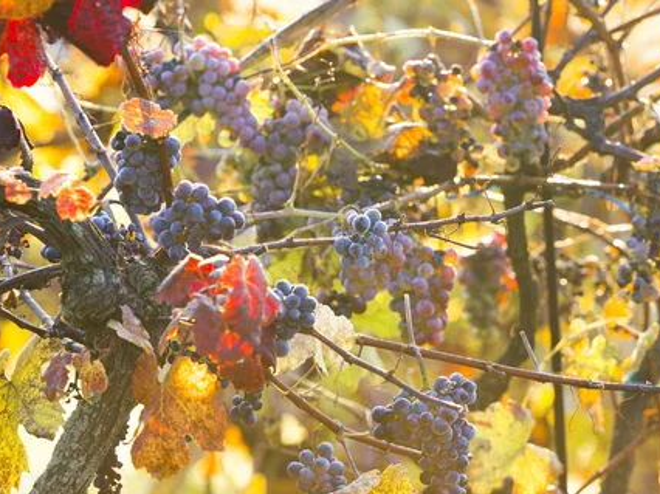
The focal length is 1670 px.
Give me the range from the camera to the surface at (107, 274). Round it.
About 1.4 metres.
depth of the orange leaf at (178, 418)
Round it.
About 1.4 metres.
what's the real distance the surface at (116, 45) to the orange leaf at (178, 418)
Round it.
About 0.3 metres.
What's the depth of the dark grape at (434, 437) in this frame? Round it.
About 1.5 metres.
The surface at (116, 45) — depth? Round it.
About 1.4 metres.
